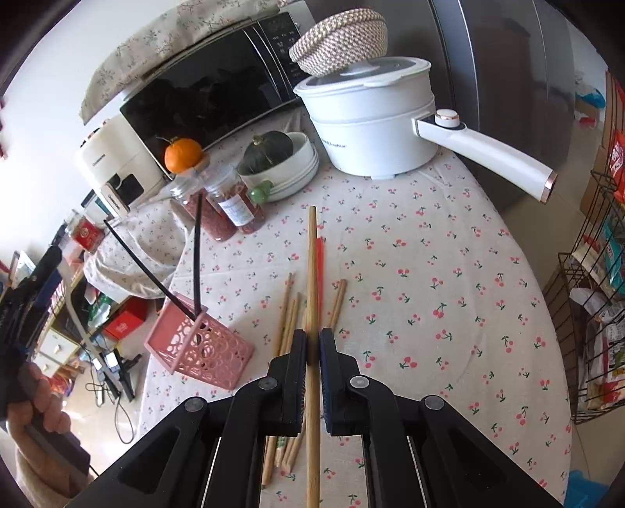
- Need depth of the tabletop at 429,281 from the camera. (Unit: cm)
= 25.4
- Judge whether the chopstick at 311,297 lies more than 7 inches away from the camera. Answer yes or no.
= No.
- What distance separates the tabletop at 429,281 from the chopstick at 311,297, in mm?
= 178
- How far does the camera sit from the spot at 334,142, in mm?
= 345
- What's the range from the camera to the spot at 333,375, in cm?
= 8.3
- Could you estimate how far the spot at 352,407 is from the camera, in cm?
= 7.2
